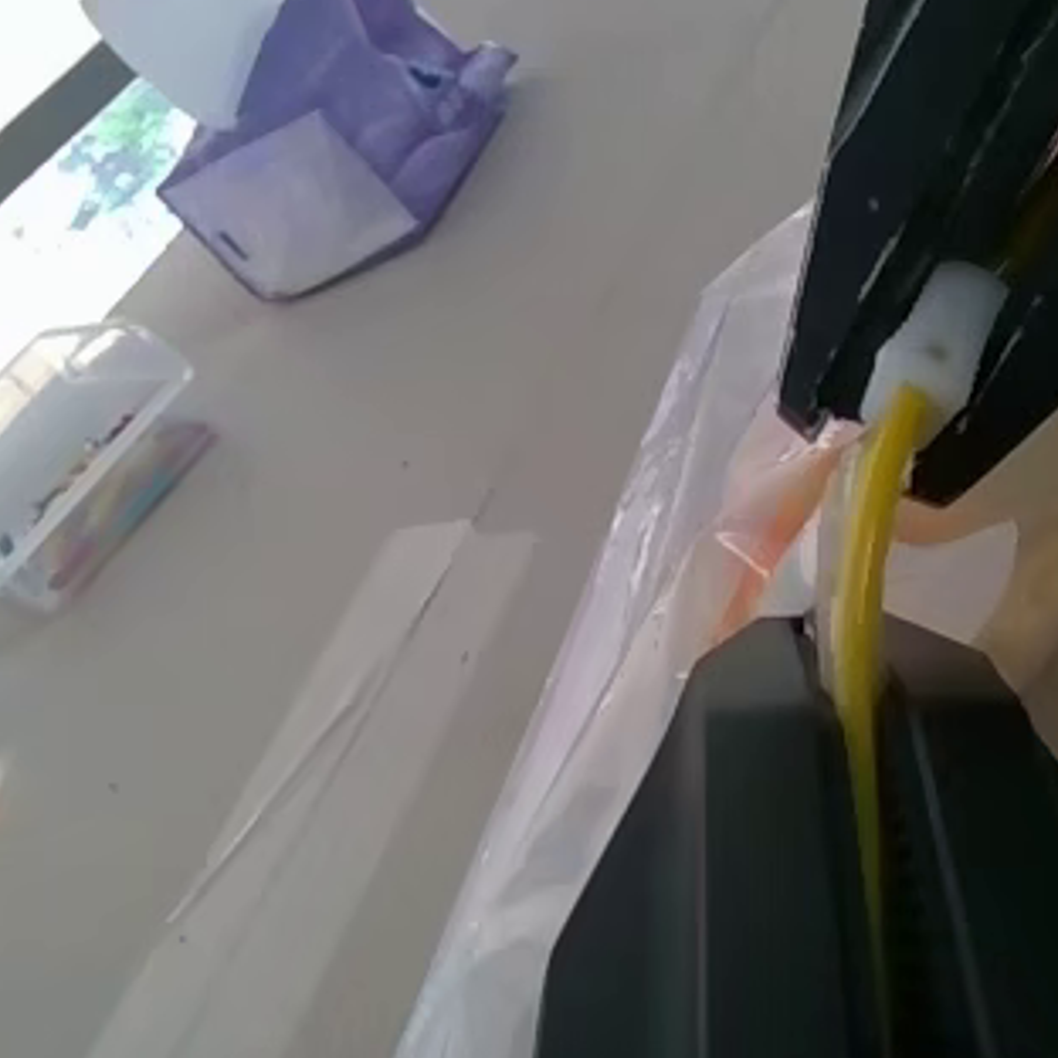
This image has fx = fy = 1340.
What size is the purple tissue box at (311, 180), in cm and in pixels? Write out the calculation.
Physical span ~ 12.3 cm
Endpoints: (245, 281), (422, 16)
Span in the image = sqrt((422 - 245)**2 + (281 - 16)**2) = 319 px
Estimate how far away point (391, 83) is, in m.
0.47
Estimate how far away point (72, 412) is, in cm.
48.4
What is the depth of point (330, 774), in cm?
28.6
